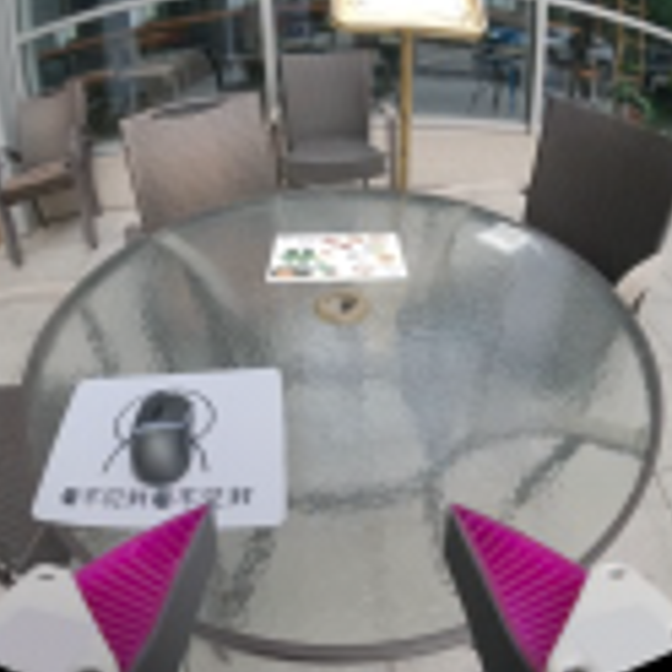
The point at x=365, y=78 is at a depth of 2.484 meters.
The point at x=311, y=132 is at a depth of 2.588 meters.
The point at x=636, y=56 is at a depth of 2.593 meters.
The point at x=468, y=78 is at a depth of 2.903 meters.
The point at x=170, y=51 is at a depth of 2.649 meters.
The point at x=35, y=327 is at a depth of 1.972 meters.
